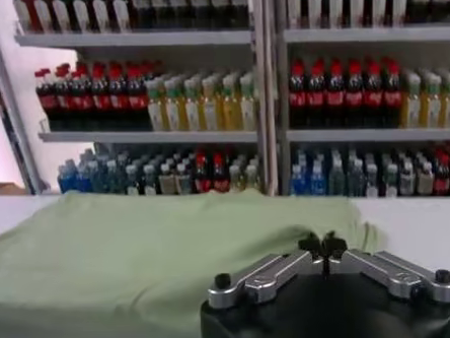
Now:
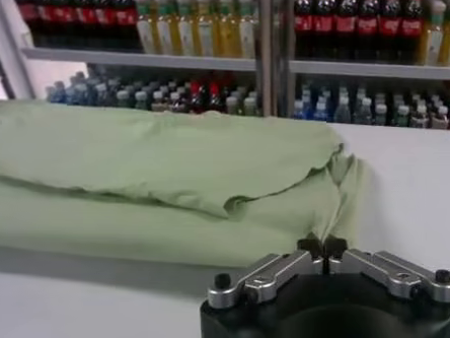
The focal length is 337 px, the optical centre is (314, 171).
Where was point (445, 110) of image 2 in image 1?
[429, 165]
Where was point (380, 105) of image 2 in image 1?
[370, 164]
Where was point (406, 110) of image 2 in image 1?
[395, 168]
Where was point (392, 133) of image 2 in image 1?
[390, 203]
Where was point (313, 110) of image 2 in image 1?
[310, 172]
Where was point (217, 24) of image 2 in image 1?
[220, 103]
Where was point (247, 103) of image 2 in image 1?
[249, 170]
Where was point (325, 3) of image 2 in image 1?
[316, 81]
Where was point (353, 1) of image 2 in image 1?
[340, 78]
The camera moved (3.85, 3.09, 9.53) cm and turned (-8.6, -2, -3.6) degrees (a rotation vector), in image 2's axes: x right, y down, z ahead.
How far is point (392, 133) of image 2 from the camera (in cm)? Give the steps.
Match in image 1: (390, 203)
Lens distortion: small
Corrected for the turn = (390, 203) rotated by (8.6, 2, 3.6) degrees = (402, 157)
Shift in y = 157 - 133 = 24 px
Pixels from centre = 157 - 171 = -14 px
Depth = (focal length * move down - pixels from centre * move ahead) / shift = (337 * 3.09 - (-14) * 9.53) / 24 = (1041.33 - (-133.42)) / 24 = 1174.75 / 24 = 48.9 cm
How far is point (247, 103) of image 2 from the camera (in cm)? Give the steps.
Match in image 1: (249, 170)
Lens distortion: small
Corrected for the turn = (249, 170) rotated by (8.6, 2, 3.6) degrees = (262, 115)
Shift in x = 262 - 247 = 15 px
Pixels from centre = 262 - 314 = -52 px
Depth = (focal length * move right - pixels from centre * move ahead) / shift = (337 * 3.85 - (-52) * 9.53) / 15 = (1297.45 - (-495.56)) / 15 = 1793.01 / 15 = 119.5 cm
